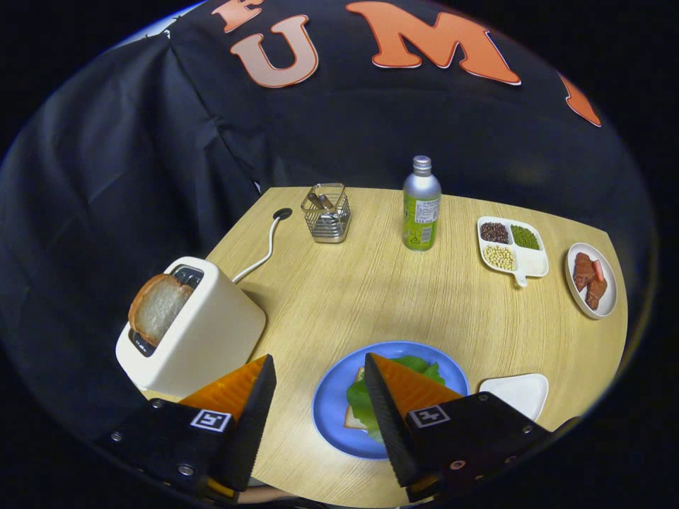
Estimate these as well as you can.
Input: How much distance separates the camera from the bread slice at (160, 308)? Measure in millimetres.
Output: Approx. 201 millimetres.
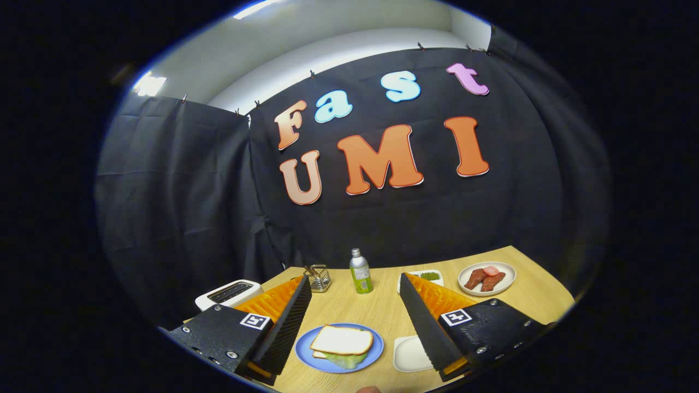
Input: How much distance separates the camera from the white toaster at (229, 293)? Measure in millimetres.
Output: Approx. 355 millimetres.
